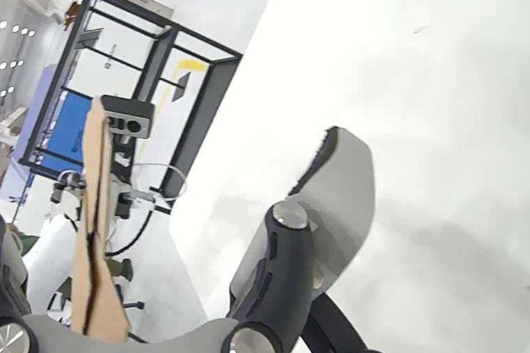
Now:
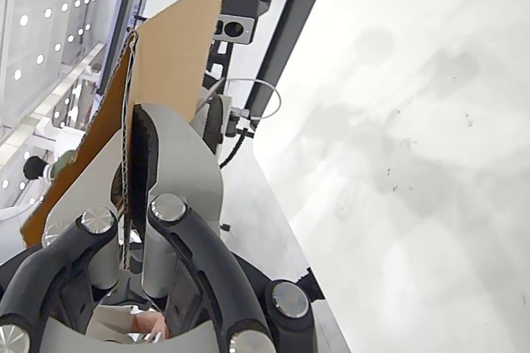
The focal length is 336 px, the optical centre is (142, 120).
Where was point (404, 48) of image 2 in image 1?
[288, 154]
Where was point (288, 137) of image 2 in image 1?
[200, 219]
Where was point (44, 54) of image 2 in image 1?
out of view
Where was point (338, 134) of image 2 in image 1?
[240, 220]
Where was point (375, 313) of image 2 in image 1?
out of view
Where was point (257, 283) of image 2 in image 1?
on the gripper
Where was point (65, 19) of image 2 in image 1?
out of view
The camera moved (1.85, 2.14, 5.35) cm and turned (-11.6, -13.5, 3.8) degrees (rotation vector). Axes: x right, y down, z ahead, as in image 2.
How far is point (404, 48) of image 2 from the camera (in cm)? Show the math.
In image 1: (288, 154)
Lens distortion: too large to triangulate
Estimated depth ~ 35.2 cm
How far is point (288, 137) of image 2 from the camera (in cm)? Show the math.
In image 1: (200, 219)
Lens distortion: small
With the camera's turn undone = (200, 219) rotated by (11.6, 13.5, -3.8) degrees = (287, 146)
Shift in y = 146 - 137 = 9 px, too small to triangulate
Estimated depth ~ 55.8 cm
